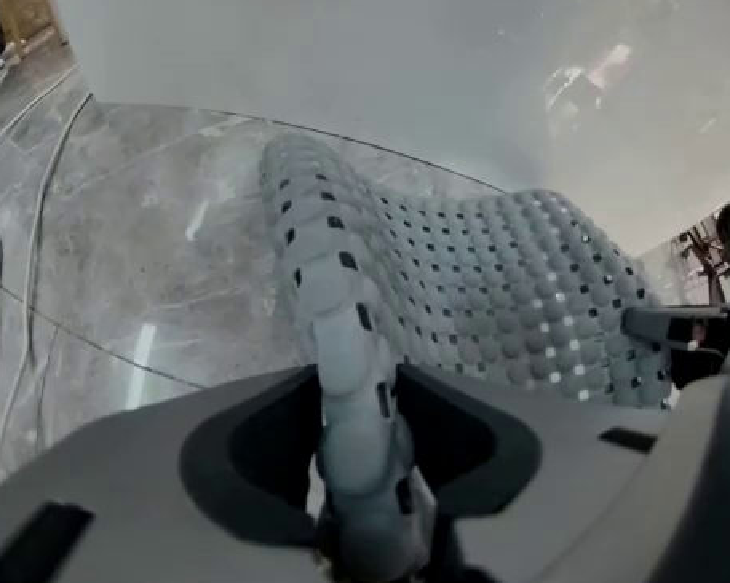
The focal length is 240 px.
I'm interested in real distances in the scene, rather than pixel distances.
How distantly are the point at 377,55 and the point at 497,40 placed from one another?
0.136 metres

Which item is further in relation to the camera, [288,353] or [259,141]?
[259,141]

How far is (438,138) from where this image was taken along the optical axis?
0.939ft

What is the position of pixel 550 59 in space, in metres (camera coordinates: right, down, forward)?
(0.216, -0.251, 0.154)

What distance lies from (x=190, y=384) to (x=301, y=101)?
0.351 metres

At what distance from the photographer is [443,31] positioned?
0.156 meters

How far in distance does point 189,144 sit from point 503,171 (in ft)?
1.535

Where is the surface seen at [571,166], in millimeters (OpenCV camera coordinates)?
(334, -185, 282)

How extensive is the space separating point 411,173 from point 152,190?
0.343 meters

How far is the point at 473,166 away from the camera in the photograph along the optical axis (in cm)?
32.3

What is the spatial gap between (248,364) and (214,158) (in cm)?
24.8

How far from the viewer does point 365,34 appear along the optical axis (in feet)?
0.553

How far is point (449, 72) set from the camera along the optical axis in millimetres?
199

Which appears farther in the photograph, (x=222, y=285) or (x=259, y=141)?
(x=259, y=141)

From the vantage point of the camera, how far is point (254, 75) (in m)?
0.215

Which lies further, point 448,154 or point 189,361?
point 448,154

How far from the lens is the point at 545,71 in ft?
0.552

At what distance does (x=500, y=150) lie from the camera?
0.941 feet

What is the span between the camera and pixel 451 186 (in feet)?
1.080

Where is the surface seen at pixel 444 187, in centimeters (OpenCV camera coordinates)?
(12.0, -15.2, 32.5)

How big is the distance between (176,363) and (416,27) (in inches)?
16.16
